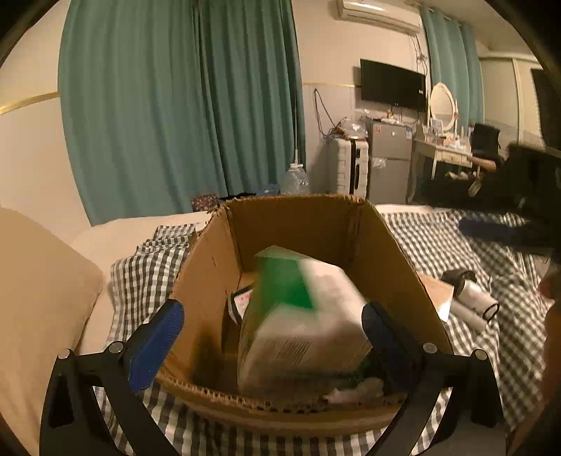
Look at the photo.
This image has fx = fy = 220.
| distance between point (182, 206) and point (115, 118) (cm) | 72 |
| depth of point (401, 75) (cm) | 126 |
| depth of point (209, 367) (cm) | 19 |
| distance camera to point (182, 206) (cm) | 124 |
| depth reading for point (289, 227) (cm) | 32 |
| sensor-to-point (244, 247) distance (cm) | 34 |
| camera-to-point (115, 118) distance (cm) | 59 |
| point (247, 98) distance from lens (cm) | 158 |
